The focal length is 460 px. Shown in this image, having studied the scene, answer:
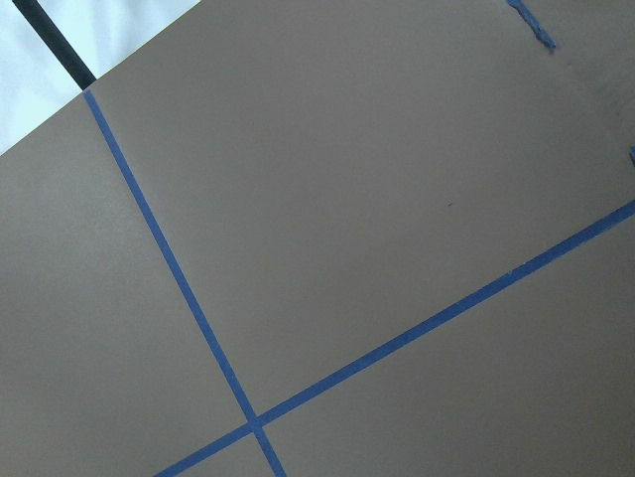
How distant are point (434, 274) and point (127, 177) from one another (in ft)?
1.080

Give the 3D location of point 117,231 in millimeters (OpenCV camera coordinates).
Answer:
(-211, -11, 486)

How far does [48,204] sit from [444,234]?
42.4 cm

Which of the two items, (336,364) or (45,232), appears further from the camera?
(45,232)

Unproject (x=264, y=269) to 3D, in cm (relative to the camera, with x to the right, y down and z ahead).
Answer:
(-5.2, 2.8, 44.4)

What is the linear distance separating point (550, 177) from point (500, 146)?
4.8 centimetres

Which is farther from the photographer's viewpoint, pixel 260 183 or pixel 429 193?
pixel 260 183

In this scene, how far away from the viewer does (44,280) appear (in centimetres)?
50.3

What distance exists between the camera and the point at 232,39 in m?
0.472

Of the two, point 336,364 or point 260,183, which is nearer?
point 336,364

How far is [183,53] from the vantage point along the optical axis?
1.588 feet

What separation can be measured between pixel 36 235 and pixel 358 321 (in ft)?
1.213

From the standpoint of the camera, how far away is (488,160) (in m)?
0.404

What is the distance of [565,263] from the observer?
1.255 feet

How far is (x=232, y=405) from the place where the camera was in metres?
0.441

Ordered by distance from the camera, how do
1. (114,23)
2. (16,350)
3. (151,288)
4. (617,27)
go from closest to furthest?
(617,27)
(151,288)
(16,350)
(114,23)

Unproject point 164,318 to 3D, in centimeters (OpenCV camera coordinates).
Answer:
(-15.5, 7.8, 46.5)

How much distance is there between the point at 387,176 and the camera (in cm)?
42.4

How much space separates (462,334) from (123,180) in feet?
1.222

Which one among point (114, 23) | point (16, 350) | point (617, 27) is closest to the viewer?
point (617, 27)

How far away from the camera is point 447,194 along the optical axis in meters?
0.409

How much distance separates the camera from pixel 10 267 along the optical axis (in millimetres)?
516

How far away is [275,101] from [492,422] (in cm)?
35.2
